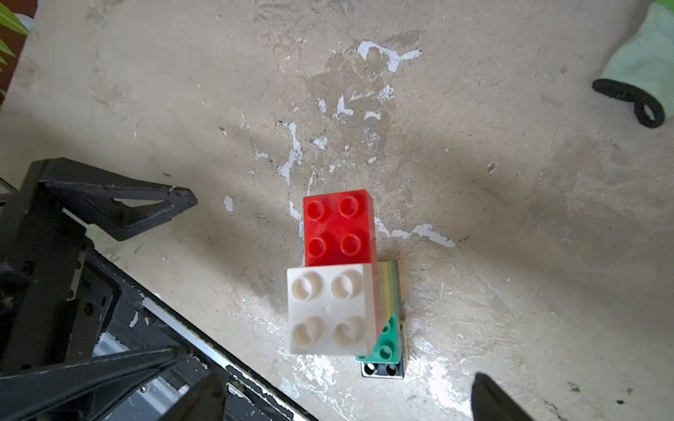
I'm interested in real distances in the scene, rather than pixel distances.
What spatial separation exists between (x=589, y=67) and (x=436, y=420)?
0.285 meters

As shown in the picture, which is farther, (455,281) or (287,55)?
(287,55)

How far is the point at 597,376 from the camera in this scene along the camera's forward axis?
0.208m

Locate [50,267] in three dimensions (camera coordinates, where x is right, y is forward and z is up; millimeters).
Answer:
(-169, 179, -32)

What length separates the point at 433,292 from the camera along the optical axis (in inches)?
9.81

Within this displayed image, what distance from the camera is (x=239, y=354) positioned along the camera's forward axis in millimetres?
300

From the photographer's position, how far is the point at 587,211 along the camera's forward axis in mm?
221

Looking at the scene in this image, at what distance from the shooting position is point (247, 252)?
1.017 feet

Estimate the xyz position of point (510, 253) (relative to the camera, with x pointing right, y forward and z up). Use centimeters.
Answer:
(13.7, 23.4, -3.2)

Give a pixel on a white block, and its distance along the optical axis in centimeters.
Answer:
[339,274], 11.4 centimeters

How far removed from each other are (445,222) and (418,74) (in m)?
0.127

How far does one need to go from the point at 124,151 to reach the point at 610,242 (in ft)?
1.646

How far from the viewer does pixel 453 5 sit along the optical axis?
0.270m

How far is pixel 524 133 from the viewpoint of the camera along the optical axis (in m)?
0.241

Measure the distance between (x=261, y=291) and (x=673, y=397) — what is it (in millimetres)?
322

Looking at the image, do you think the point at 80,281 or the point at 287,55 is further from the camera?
the point at 287,55

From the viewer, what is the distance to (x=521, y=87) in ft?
0.805

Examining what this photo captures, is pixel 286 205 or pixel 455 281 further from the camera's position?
pixel 286 205
